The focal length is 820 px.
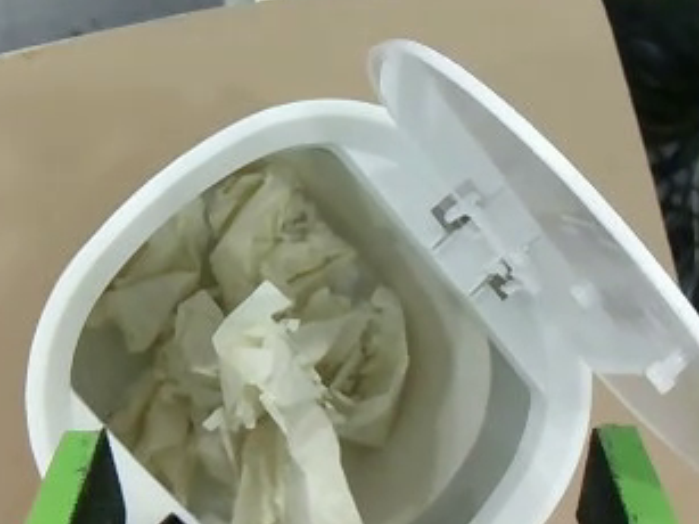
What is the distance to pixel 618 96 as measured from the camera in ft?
1.25

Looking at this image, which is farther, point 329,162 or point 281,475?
point 329,162

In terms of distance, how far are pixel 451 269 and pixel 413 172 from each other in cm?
2.9

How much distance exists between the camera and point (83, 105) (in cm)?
30.2

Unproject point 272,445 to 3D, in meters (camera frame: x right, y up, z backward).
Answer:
(-0.021, -0.051, -0.225)

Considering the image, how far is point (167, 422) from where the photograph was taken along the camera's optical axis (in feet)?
0.69

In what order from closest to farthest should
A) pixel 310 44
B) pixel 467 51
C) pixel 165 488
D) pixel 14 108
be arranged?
1. pixel 165 488
2. pixel 14 108
3. pixel 310 44
4. pixel 467 51

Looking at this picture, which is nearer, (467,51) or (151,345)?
(151,345)

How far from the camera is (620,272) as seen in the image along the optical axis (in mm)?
105

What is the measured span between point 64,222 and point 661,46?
4.080 ft

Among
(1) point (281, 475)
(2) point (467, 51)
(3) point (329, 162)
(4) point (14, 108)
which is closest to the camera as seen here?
(1) point (281, 475)

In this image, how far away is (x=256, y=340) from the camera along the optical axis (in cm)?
22.7

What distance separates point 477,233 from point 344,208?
0.247 feet

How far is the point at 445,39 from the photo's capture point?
351 millimetres

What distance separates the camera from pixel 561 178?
98mm

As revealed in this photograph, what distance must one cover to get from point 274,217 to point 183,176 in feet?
0.26

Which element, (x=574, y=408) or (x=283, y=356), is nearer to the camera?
(x=574, y=408)

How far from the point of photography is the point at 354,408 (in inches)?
10.58

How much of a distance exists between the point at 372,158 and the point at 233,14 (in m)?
0.15

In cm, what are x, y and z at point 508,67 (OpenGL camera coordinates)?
(7.2, 8.7, -36.1)

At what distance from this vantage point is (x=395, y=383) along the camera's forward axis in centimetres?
27.6

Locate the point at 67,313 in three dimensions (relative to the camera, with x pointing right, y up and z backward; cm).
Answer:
(-6.1, -1.2, -17.2)

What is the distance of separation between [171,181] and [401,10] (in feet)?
0.65
